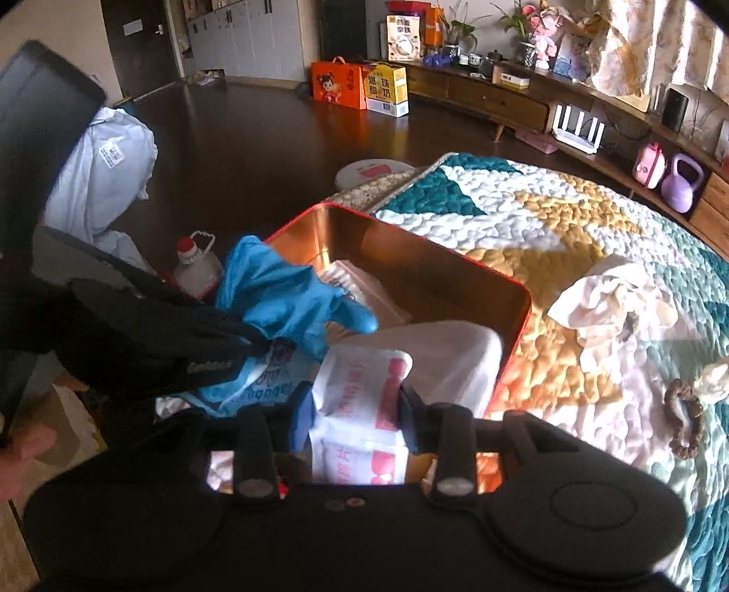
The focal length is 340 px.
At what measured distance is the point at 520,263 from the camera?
0.306 metres

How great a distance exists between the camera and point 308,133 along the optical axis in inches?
69.20

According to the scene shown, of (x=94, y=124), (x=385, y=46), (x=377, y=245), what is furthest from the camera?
(x=385, y=46)

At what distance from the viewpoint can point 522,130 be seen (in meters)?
1.521

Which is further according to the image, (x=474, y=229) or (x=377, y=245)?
(x=474, y=229)

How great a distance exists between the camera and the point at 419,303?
0.263 meters

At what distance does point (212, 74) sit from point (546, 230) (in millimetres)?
4442

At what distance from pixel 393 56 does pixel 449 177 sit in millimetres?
1859

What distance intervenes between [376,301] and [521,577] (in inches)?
8.93

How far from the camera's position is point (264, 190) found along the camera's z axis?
138.7 centimetres

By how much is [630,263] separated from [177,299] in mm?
381

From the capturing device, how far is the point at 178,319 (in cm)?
10.8

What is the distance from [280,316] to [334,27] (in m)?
2.491

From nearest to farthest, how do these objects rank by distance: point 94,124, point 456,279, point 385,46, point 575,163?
point 456,279 < point 94,124 < point 575,163 < point 385,46

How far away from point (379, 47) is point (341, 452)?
234.1cm

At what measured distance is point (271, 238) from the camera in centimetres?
24.3

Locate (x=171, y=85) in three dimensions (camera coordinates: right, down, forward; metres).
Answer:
(-2.671, -3.255, 3.537)

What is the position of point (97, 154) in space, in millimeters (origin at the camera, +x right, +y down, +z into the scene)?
(-510, -308, 467)

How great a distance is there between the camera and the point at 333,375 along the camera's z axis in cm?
15.1

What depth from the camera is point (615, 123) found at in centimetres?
117.9

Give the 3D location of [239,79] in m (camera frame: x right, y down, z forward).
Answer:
(-1.265, -2.492, 2.876)

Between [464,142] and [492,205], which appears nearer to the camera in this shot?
[492,205]

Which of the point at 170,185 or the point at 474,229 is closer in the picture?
the point at 474,229
